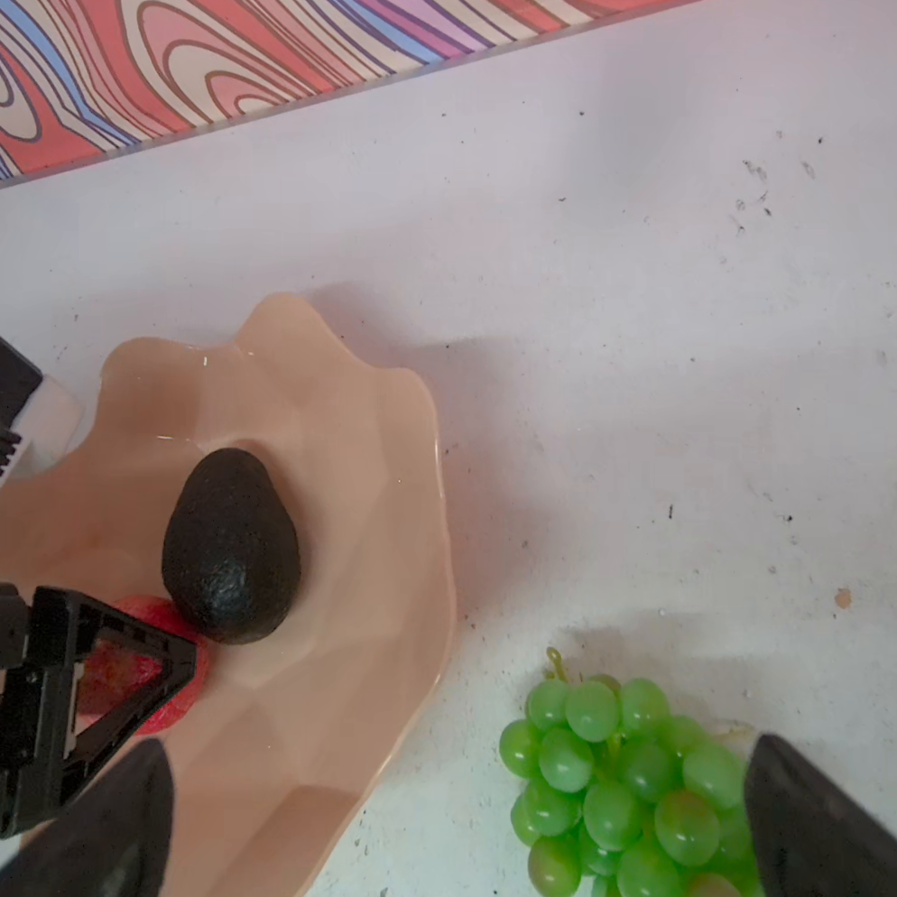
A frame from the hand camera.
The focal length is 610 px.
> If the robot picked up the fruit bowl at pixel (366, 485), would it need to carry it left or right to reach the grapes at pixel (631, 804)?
Right.
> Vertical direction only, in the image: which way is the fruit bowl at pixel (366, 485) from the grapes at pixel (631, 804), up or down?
Up.
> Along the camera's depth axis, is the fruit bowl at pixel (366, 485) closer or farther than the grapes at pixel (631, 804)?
Farther.
